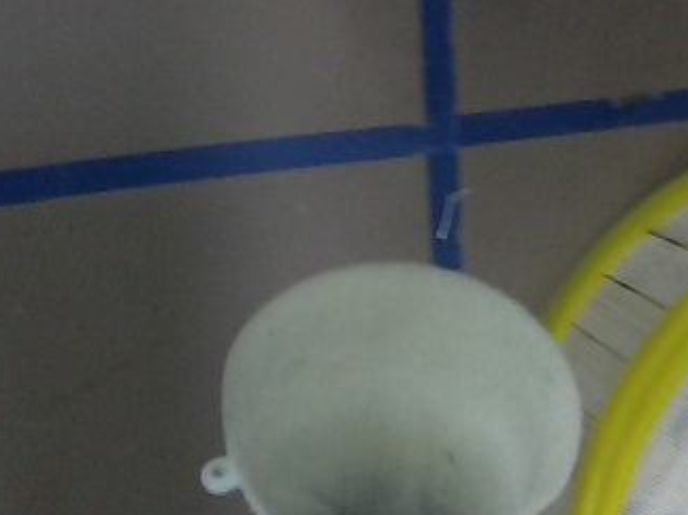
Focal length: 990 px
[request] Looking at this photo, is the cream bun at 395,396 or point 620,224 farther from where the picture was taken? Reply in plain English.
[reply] Point 620,224.
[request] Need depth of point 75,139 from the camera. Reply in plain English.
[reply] Its depth is about 27.7 cm.
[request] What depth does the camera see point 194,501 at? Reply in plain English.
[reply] I'd say 31.1 cm.
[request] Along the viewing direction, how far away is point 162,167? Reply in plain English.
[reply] Around 28.3 cm.
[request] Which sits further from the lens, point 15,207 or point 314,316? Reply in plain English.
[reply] It would be point 15,207.
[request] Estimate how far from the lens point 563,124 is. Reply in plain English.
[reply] Somewhere near 30.3 cm.
